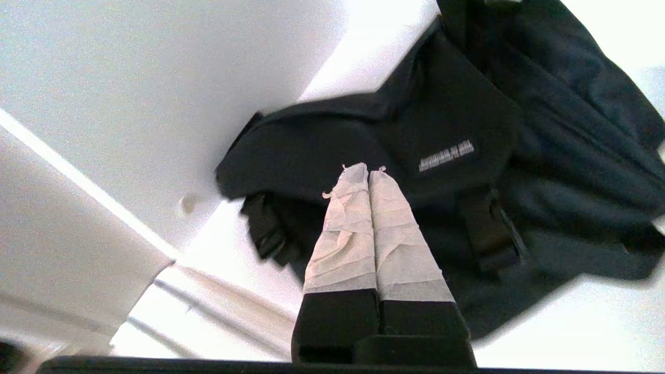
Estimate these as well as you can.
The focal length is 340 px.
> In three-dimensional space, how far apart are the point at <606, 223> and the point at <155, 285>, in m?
0.418 m
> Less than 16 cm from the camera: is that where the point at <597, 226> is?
nope
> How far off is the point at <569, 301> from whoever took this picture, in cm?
28.6 cm
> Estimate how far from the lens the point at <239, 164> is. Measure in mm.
336 mm
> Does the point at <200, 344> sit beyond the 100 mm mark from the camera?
yep
